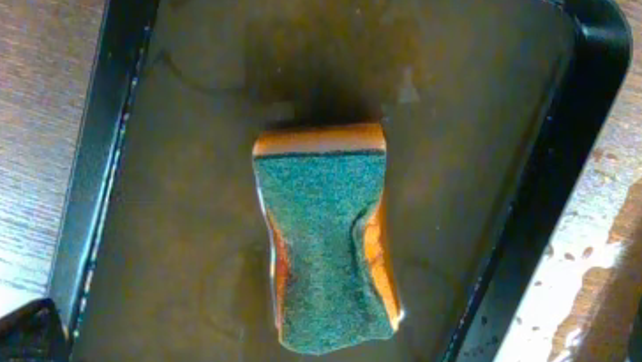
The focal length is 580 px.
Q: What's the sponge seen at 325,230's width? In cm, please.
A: 4.9
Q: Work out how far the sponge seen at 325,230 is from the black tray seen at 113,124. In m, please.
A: 0.102
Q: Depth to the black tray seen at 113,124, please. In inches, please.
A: 9.7
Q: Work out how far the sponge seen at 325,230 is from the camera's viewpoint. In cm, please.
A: 23.7
